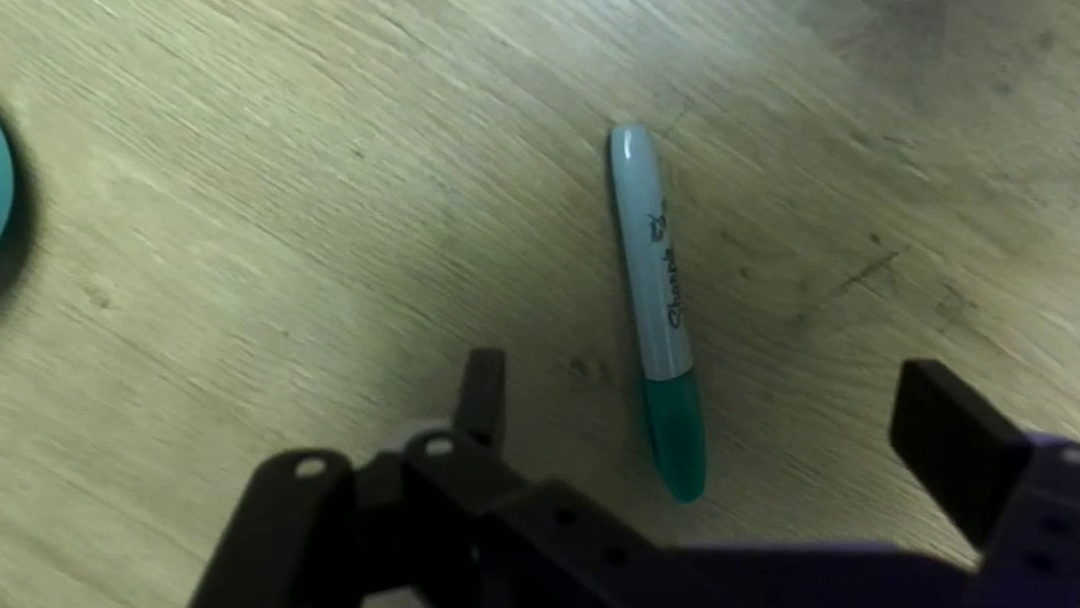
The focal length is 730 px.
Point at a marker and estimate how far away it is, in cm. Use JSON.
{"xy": [673, 407], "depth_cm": 25.9}
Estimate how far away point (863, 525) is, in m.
0.289
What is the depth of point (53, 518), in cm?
29.7
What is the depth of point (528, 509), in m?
0.097
